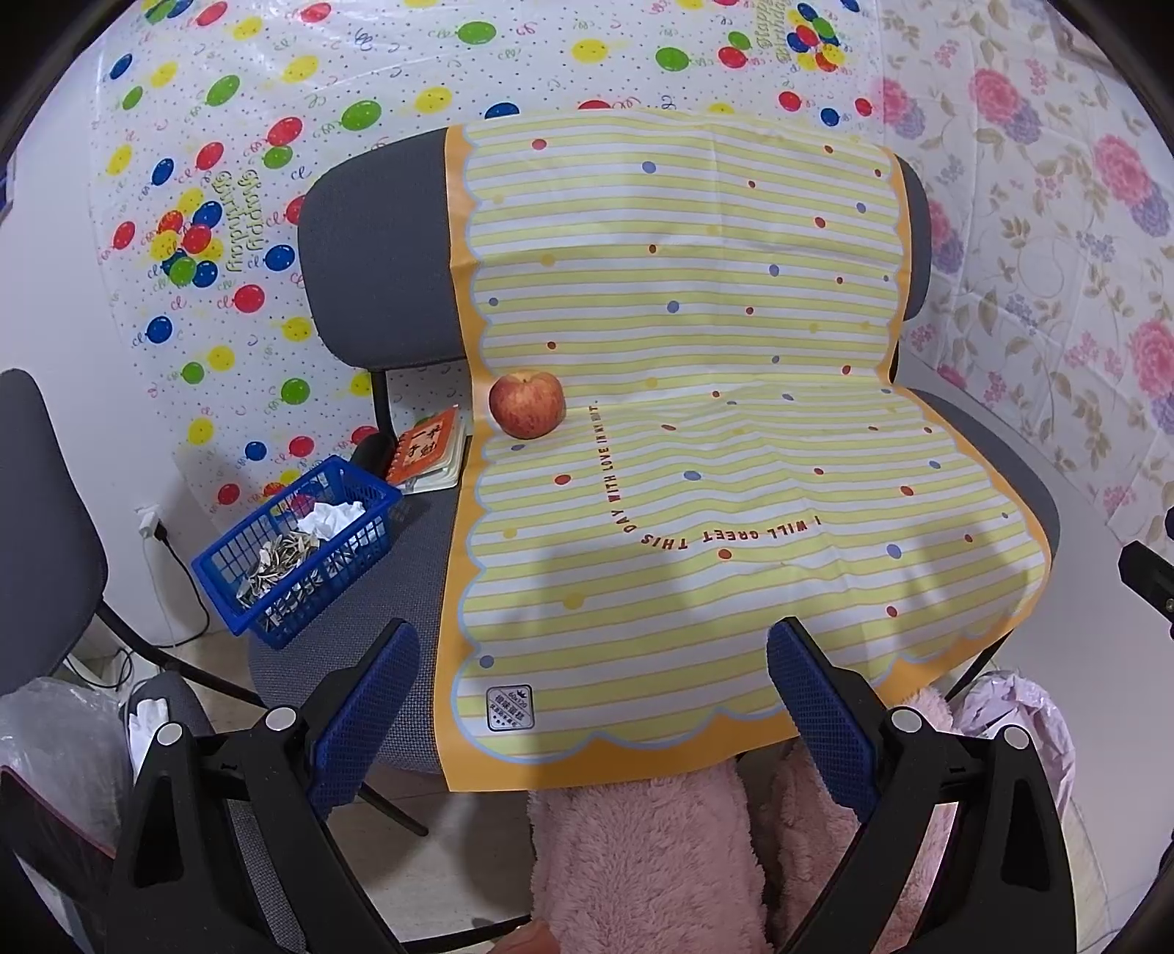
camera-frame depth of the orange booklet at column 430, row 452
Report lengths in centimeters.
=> Approximately 43.0 centimeters.
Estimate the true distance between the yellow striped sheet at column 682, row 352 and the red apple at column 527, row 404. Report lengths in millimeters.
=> That's roughly 197 millimeters.
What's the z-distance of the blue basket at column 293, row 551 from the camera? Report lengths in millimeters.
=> 313 millimeters from the camera.
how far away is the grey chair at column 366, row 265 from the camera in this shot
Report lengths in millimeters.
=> That's 403 millimeters.
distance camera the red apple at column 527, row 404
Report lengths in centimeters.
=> Roughly 44.2 centimeters.
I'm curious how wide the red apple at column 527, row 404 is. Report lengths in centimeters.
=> My estimate is 7.8 centimeters.
